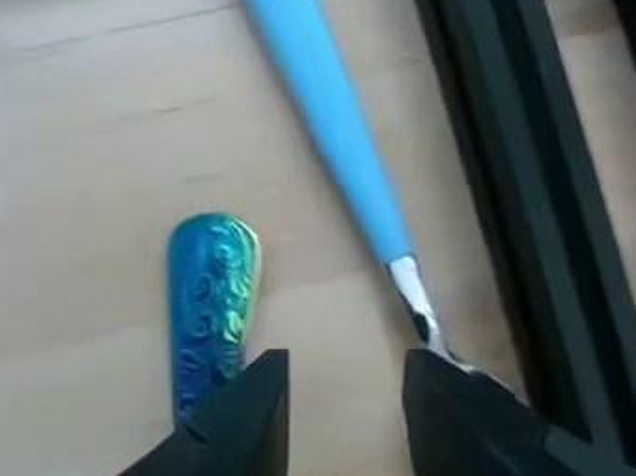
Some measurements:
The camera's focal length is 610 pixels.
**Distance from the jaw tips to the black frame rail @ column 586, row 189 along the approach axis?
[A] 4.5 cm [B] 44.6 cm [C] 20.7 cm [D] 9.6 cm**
A

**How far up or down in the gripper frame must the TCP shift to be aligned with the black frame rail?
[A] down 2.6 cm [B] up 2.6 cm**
B

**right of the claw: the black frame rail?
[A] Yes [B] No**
A

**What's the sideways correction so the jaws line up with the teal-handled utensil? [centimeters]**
Left 0.8 cm

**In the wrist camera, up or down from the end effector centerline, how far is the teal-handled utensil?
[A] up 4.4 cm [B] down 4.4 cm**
A

